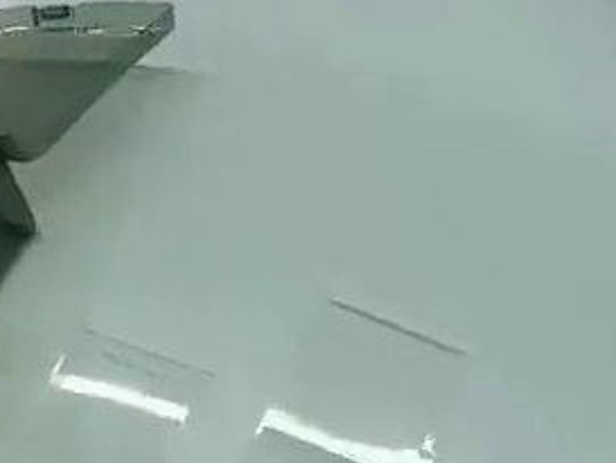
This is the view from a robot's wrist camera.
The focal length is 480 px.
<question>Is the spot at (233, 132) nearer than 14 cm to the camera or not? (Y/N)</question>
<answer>N</answer>
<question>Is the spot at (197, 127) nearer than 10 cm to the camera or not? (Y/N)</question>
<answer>N</answer>
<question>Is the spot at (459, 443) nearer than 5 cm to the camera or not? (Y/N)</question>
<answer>N</answer>
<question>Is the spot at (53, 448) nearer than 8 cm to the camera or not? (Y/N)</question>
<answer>N</answer>
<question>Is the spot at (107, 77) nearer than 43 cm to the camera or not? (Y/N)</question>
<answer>Y</answer>
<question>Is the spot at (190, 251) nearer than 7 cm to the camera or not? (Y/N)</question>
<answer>N</answer>
